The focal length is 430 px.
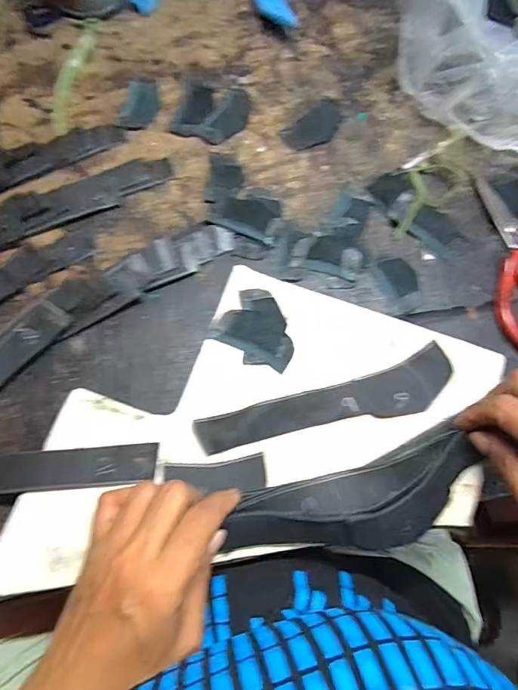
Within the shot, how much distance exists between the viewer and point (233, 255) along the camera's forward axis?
14.82 inches

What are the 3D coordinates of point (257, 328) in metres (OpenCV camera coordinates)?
(-0.001, -0.013, 0.331)

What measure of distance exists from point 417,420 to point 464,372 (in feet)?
0.166

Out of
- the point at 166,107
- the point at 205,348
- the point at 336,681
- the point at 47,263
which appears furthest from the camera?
the point at 166,107

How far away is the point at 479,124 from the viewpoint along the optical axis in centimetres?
40.6

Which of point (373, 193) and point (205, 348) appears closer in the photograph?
point (205, 348)

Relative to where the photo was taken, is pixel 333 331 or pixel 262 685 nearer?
pixel 262 685

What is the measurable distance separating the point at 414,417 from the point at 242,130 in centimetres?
31.3

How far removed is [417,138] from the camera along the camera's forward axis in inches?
16.25

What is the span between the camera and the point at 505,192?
0.393 meters

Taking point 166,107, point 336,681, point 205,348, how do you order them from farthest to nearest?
point 166,107, point 205,348, point 336,681

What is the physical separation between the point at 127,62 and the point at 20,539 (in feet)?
1.475

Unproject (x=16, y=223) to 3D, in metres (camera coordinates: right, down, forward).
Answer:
(-0.212, -0.107, 0.374)

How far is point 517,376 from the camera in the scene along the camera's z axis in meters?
0.275

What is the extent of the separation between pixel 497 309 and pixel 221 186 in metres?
0.267

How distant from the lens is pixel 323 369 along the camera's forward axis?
1.057 ft

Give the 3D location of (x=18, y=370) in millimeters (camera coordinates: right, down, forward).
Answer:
(-189, 20, 336)

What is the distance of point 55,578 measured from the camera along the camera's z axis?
0.920 ft

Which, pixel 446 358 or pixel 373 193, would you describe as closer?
pixel 446 358

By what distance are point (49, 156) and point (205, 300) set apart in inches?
8.03

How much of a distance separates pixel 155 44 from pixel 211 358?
0.358 meters

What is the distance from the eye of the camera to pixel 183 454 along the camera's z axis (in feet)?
0.998

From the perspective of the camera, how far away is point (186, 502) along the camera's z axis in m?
0.250
